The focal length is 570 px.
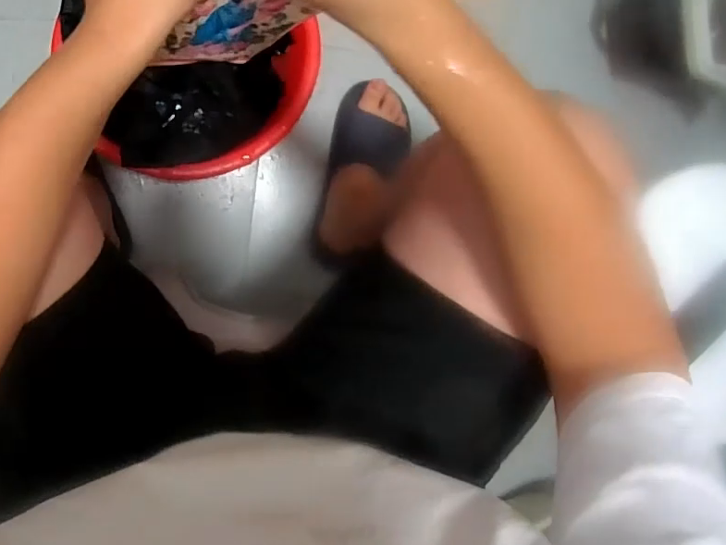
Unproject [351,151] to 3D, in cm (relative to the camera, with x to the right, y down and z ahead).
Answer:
(-1.4, -17.1, 79.7)

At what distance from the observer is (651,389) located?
311 mm

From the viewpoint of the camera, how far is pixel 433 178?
433mm

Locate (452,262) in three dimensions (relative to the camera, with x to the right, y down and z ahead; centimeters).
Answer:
(6.7, -0.8, 42.0)

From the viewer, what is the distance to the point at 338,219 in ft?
2.560

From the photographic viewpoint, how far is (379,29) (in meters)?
0.269

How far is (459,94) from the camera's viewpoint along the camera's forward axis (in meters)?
0.282

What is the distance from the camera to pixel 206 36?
426mm

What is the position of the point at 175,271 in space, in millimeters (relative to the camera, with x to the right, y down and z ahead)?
(-272, -2, 800)

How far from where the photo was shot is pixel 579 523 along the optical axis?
0.272m

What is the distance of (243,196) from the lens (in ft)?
2.862

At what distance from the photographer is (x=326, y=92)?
0.924 metres
